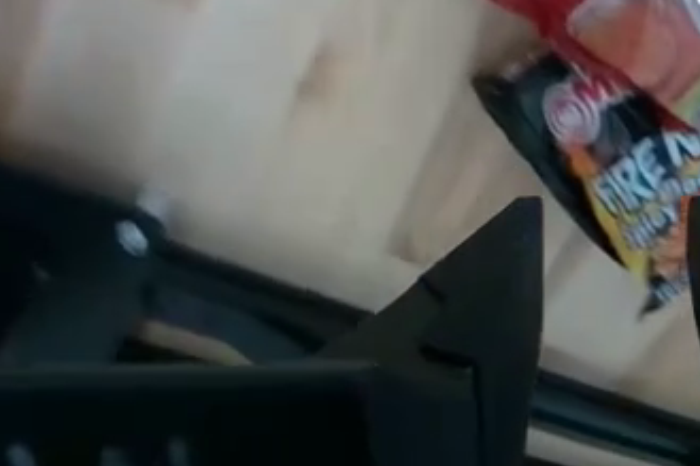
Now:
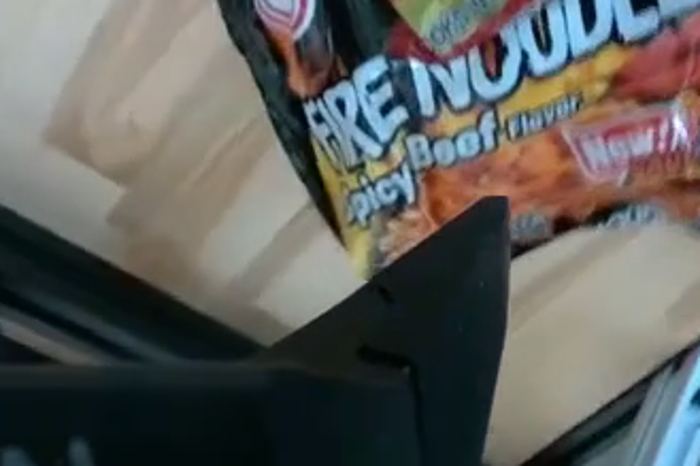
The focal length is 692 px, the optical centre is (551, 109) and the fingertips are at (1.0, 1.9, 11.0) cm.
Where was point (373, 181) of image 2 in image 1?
[649, 215]
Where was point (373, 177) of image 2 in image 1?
[649, 213]
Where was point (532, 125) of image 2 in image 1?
out of view
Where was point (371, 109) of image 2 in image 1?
[646, 171]
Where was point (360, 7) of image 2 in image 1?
[632, 113]
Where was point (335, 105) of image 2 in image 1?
[620, 174]
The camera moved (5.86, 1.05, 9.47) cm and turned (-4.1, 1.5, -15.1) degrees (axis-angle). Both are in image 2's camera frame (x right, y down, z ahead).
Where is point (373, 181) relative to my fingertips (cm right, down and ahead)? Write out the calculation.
In image 1: (649, 215)
Lens distortion: small
With the camera's turn undone = (649, 215) rotated by (4.1, -1.5, 15.1) degrees = (606, 184)
Disparity in x = 606 - 373 = 233 px
Pixels from centre = 606 - 551 = 55 px
Depth = (focal length * move right - pixels from centre * move ahead) / disparity = (692 * 5.86 - 55 * 9.47) / 233 = (4055.12 - 520.85) / 233 = 3534.27 / 233 = 15.2 cm
Right of the camera = (x - centre x) * depth / focal length = (373 - 551) * 15.2 / 692 = -3.9 cm
Down from the camera = (y - centre y) * depth / focal length = (181 - 109) * 15.2 / 692 = 1.6 cm
Offset = (right, down, depth) - fingertips = (-3.9, 1.6, 15.2) - (1.0, 1.9, 11.0) = (-4.9, -0.3, 4.2) cm
Between the fingers? no
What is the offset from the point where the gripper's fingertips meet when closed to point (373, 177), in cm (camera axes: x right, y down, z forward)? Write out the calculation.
In image 1: (649, 213)
Lens distortion: small
With the camera's turn undone = (649, 213) rotated by (4.1, -1.5, 15.1) degrees = (606, 182)
Disparity in x = 606 - 373 = 233 px
Pixels from centre = 606 - 551 = 55 px
Depth = (focal length * move right - pixels from centre * move ahead) / disparity = (692 * 5.86 - 55 * 9.47) / 233 = (4055.12 - 520.85) / 233 = 3534.27 / 233 = 15.2 cm
Right of the camera = (x - centre x) * depth / focal length = (373 - 551) * 15.2 / 692 = -3.9 cm
Down from the camera = (y - centre y) * depth / focal length = (177 - 109) * 15.2 / 692 = 1.5 cm
Offset = (right, down, depth) - fingertips = (-3.9, 1.5, 15.2) - (1.0, 1.9, 11.0) = (-4.9, -0.4, 4.2) cm
Between the fingers? no
